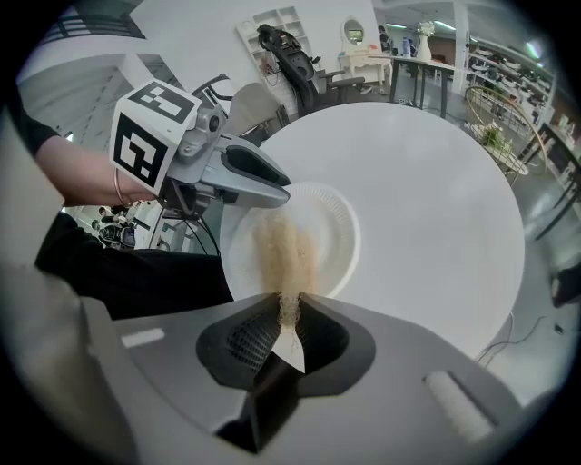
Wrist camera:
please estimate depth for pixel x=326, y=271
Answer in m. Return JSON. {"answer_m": 0.130}
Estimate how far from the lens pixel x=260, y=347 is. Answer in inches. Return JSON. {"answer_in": 3.0}
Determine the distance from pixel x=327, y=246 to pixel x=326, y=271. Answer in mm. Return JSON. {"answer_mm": 24}
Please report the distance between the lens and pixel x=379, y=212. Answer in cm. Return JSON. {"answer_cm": 13.9}
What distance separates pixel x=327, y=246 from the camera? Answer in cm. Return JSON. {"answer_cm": 13.4}
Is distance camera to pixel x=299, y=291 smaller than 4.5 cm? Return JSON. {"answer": false}
